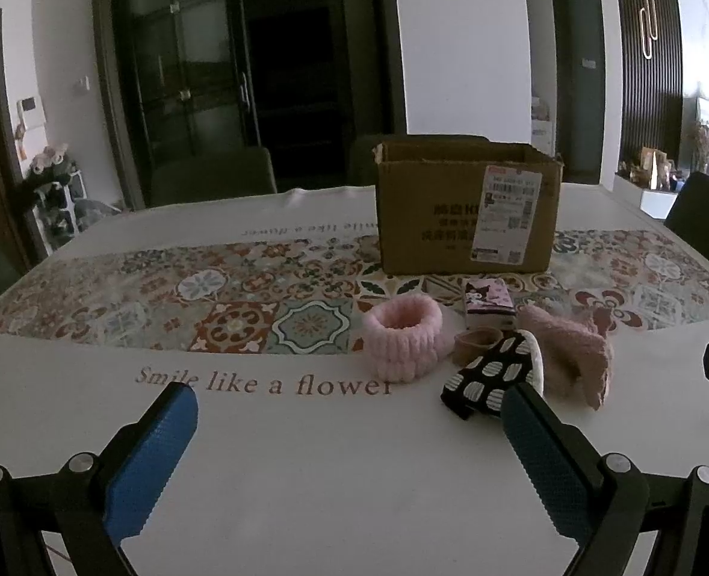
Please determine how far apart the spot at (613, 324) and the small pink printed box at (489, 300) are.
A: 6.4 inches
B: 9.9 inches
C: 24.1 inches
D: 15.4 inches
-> A
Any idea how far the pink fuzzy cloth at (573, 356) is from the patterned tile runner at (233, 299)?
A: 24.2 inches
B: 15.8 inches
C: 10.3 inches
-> B
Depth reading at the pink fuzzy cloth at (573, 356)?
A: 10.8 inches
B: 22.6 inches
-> A
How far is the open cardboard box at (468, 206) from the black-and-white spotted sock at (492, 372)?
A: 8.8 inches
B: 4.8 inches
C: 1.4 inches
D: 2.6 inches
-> A
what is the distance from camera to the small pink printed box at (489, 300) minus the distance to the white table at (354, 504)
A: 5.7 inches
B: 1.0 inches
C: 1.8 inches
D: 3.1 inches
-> A
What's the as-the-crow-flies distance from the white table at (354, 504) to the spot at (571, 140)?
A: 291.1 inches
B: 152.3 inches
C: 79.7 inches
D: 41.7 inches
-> B
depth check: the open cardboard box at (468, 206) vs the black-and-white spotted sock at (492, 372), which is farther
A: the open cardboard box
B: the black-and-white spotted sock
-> A
